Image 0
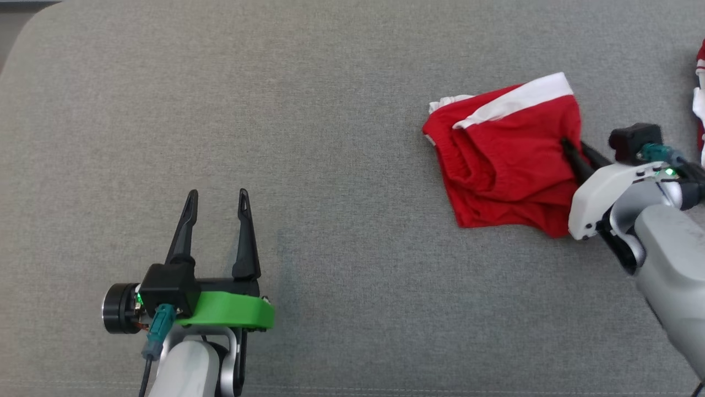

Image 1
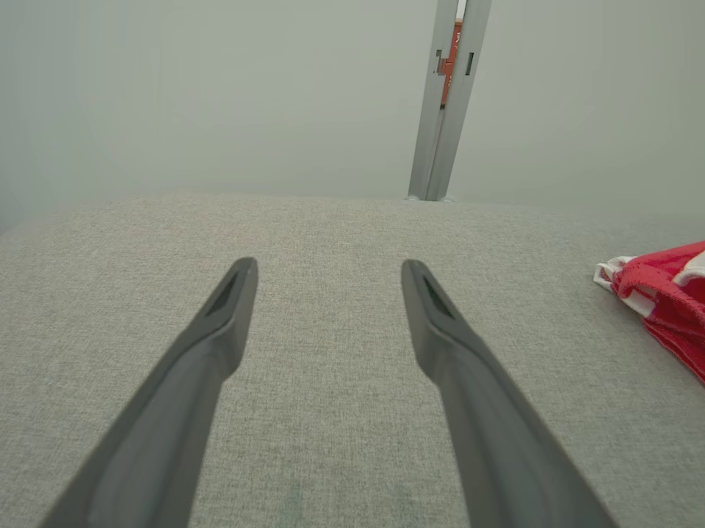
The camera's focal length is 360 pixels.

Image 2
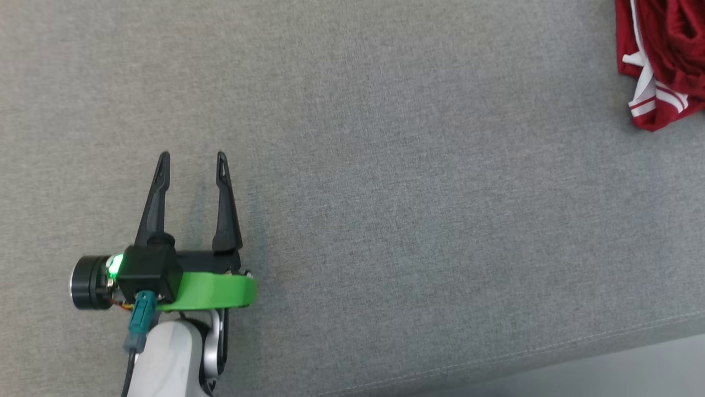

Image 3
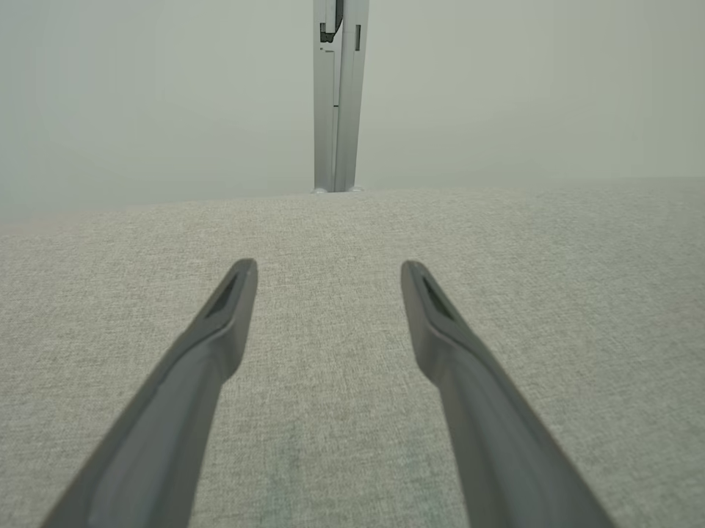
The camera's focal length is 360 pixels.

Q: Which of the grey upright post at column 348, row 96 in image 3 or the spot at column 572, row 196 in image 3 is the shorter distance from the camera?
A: The closer one is the spot at column 572, row 196 in image 3.
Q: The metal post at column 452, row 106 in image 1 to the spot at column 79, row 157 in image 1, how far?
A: roughly 0.735 metres
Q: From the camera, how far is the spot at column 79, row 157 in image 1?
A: 0.662 metres or so.
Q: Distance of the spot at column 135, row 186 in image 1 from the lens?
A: 0.705 metres from the camera.
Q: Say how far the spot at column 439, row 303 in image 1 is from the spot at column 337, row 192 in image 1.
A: Looks like 0.655 metres.
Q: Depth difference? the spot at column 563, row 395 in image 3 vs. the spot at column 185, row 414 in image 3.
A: Around 0.109 metres, I think.
